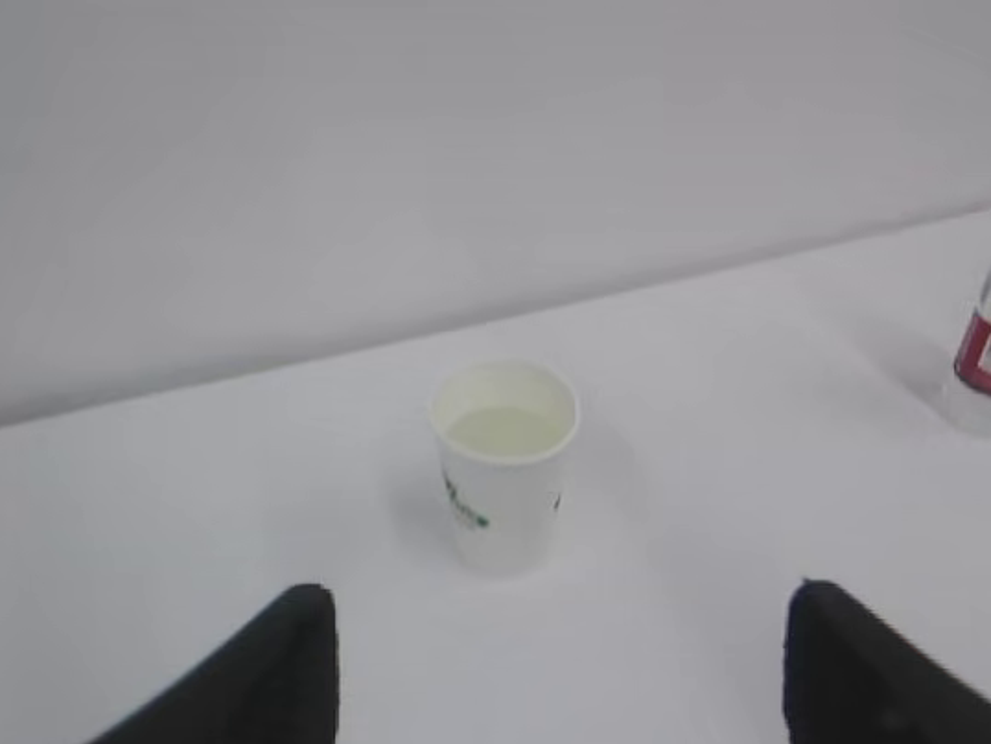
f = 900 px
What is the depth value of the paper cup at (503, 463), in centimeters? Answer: Its depth is about 45.0 centimeters.
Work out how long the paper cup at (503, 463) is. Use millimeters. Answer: Around 125 millimeters long.
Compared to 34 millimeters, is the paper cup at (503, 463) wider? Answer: Yes.
